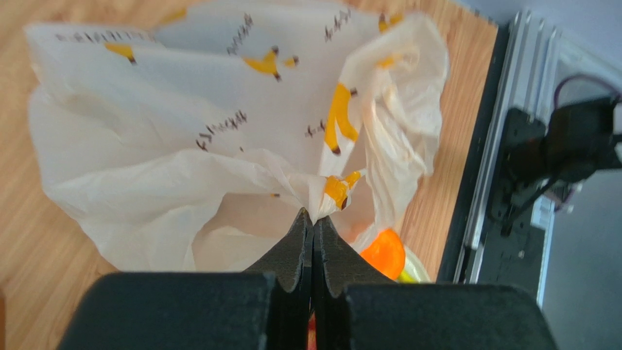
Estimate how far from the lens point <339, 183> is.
0.136 m
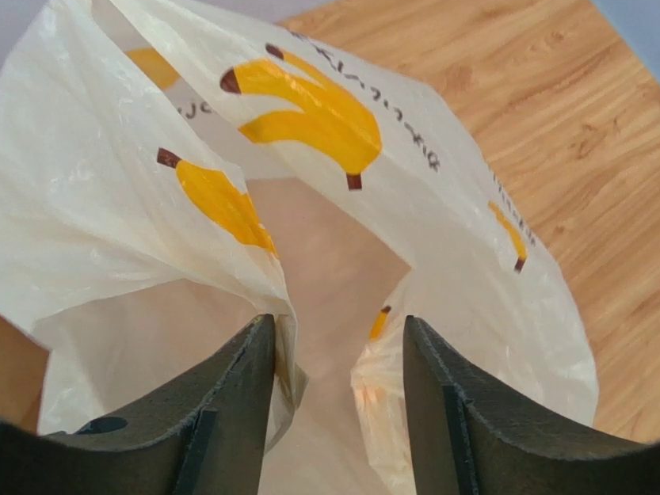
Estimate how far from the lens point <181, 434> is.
0.069 m
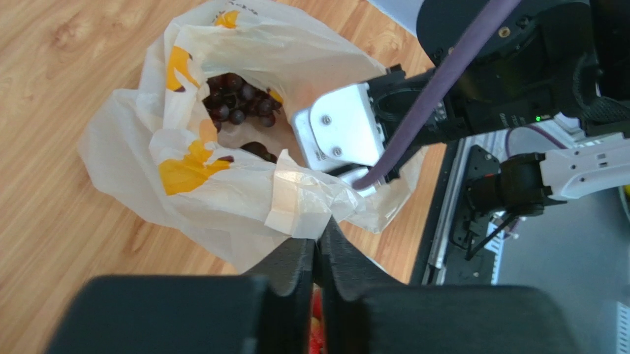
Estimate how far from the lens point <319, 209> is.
0.134 m
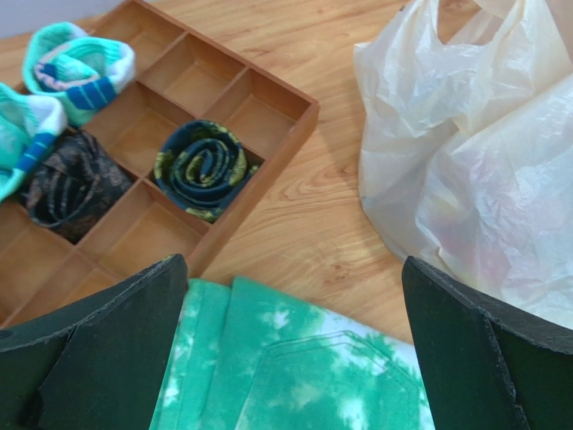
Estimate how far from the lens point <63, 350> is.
0.073 m
